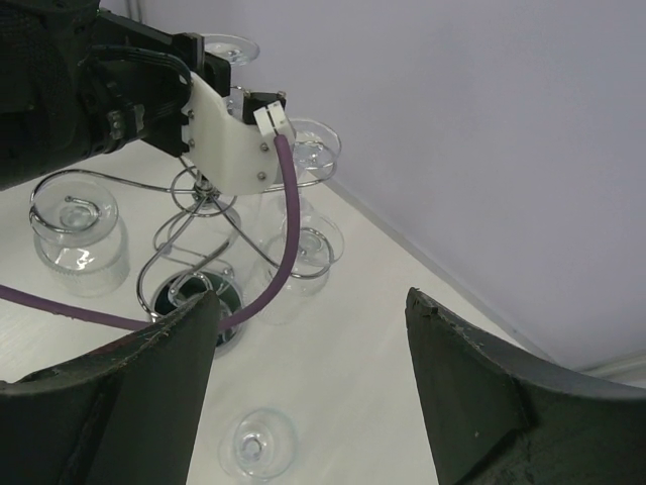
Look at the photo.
how much farther is point 351,173 compared to point 515,119
(Unit: m)
0.252 meters
How much farther away does point 392,344 sit than point 205,127? (Unit: m)
0.440 meters
how far point 386,404 from point 392,344
(Unit: m)
0.101 meters
Depth of point 468,227 from the viewer? (Unit: m)
0.702 meters
what depth is point 457,299 at
(Unit: m)
0.764 meters
Can you tell how far point 386,404 is from the camera? (Unit: m)
0.625 meters
dist point 515,119 to point 457,299? (Unit: m)
0.355 meters
